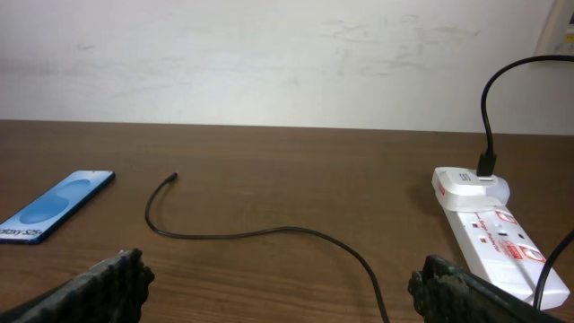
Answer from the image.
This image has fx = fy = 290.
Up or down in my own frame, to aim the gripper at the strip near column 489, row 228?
down

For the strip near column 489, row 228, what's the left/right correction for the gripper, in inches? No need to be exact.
right: 9 in

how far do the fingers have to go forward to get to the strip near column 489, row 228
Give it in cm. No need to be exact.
18 cm

